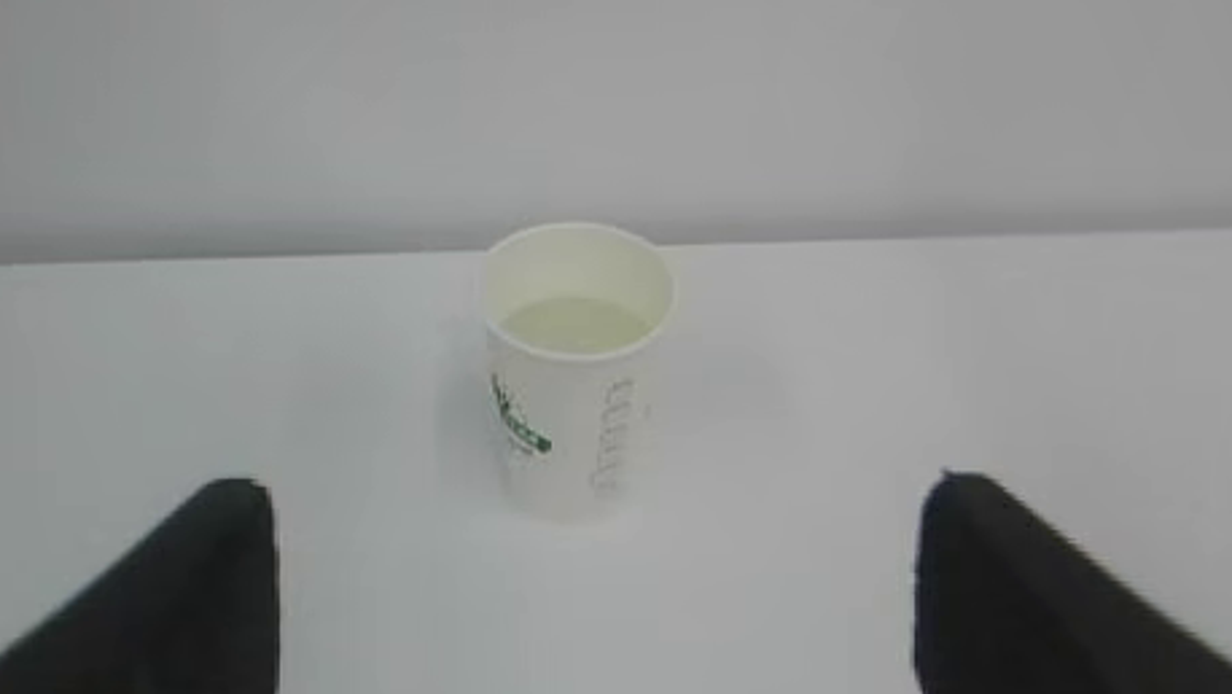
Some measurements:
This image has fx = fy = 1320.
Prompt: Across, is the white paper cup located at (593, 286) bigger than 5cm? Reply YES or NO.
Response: YES

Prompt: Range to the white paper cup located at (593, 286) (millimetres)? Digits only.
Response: 582

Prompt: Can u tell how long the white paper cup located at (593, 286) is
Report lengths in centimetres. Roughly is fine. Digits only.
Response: 13

